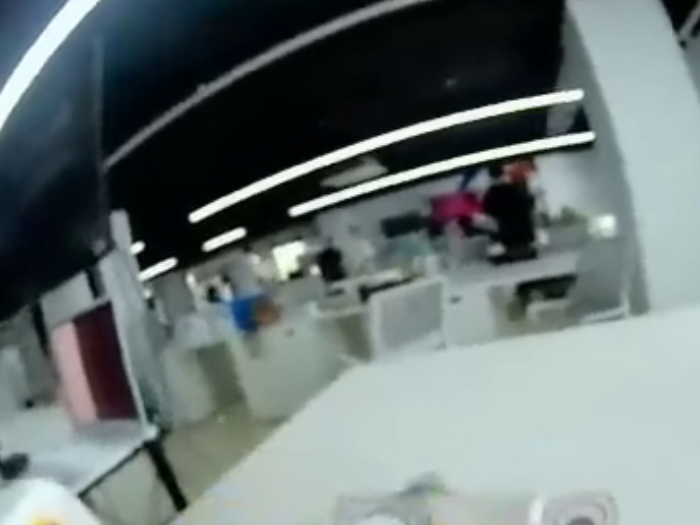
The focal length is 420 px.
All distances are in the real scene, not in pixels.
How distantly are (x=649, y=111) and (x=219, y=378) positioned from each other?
409.6 centimetres

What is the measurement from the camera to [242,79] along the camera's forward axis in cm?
337.4

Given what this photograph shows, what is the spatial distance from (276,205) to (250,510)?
4.65 metres

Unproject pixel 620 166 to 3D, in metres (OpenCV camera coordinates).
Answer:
(1.822, -0.758, 2.417)

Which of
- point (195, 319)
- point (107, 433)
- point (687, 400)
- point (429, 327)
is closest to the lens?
point (687, 400)

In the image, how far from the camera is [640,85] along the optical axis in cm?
218.7

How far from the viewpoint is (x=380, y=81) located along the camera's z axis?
384.7 cm

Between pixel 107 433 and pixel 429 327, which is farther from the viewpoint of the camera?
pixel 429 327

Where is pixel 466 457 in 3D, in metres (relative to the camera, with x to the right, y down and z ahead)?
(0.168, 0.275, 0.535)

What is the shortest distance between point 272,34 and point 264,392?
271.8cm

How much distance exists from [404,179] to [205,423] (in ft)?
11.03

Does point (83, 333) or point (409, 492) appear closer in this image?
point (409, 492)

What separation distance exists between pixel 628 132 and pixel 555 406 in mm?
2527

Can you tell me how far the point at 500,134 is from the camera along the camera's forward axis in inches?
185.90

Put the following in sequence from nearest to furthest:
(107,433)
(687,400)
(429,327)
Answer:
1. (687,400)
2. (107,433)
3. (429,327)

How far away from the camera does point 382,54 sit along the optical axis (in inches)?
134.78

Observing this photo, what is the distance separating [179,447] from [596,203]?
527.6 centimetres

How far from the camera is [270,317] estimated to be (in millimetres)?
3212

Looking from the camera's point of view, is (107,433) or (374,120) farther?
(374,120)

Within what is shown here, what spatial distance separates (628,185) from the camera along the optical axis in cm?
235.1

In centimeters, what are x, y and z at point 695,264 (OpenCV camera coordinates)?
(230.3, -11.7, 213.2)

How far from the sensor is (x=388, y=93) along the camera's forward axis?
410.0 centimetres

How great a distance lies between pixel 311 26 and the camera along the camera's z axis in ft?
9.14
